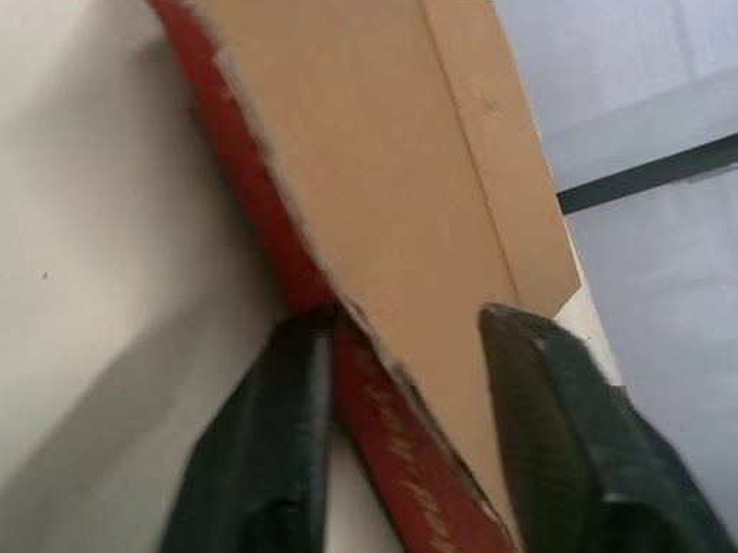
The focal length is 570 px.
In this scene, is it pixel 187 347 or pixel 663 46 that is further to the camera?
pixel 663 46

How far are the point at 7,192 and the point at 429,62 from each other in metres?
0.201

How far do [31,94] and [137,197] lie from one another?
2.3 centimetres

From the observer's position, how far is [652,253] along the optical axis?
84.0cm

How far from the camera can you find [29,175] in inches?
3.36

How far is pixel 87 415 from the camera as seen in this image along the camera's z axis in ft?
0.275

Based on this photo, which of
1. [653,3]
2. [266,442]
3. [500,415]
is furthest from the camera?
[653,3]

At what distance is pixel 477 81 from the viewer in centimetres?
29.1

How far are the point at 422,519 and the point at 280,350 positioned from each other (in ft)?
0.241

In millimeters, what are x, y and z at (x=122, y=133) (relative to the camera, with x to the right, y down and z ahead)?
(-44, -26, 101)

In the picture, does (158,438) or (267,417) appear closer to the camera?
(267,417)

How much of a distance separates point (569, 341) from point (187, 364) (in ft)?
0.211

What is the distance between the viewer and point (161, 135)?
0.351ft

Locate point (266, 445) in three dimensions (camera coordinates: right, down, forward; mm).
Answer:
(-12, 19, 65)

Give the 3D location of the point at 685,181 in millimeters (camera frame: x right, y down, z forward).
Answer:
(439, -132, 793)

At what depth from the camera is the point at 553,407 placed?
0.069 m

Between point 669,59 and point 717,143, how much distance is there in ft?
0.452

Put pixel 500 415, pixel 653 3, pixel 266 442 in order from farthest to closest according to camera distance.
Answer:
pixel 653 3
pixel 500 415
pixel 266 442

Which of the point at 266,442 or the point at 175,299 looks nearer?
the point at 266,442

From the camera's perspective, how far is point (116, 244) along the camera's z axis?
95 mm

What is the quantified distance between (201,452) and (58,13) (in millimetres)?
79

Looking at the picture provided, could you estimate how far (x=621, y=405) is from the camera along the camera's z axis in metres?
0.068

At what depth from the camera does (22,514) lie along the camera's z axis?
73 millimetres
